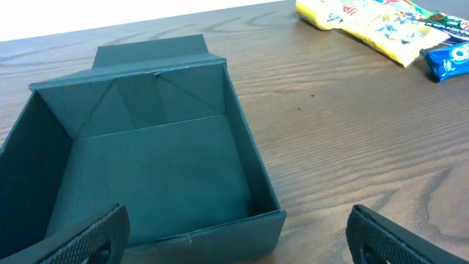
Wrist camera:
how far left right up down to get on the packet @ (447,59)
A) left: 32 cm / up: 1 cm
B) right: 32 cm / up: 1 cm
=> B
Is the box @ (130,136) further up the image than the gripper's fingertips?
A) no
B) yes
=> B
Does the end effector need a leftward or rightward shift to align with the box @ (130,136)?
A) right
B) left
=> B
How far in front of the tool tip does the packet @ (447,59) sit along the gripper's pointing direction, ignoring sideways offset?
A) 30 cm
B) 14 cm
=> A
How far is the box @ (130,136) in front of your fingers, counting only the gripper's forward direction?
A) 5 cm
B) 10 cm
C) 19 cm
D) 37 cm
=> C
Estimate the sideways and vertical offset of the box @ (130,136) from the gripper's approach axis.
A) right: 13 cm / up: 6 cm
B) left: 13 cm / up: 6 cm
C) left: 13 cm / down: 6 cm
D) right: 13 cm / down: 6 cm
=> C
